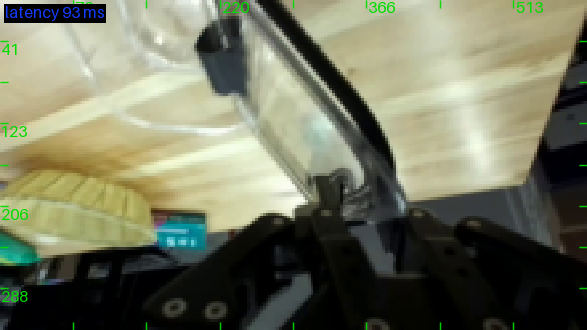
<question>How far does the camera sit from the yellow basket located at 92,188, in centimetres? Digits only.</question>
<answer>49.1</answer>
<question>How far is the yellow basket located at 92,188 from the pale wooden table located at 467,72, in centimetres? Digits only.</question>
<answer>50.8</answer>
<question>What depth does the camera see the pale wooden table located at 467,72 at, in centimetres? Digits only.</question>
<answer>33.0</answer>
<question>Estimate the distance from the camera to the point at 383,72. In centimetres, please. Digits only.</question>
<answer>32.8</answer>
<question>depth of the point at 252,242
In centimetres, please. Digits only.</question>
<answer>10.7</answer>
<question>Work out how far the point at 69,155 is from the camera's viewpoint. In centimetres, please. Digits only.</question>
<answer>45.8</answer>
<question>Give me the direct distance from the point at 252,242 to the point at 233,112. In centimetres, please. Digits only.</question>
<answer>29.3</answer>
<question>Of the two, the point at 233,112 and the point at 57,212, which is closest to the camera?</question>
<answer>point at 233,112</answer>
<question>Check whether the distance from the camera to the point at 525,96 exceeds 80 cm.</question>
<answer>No.</answer>
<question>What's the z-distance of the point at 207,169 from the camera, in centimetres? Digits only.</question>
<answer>49.3</answer>
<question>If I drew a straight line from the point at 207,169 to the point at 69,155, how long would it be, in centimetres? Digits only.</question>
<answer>18.2</answer>
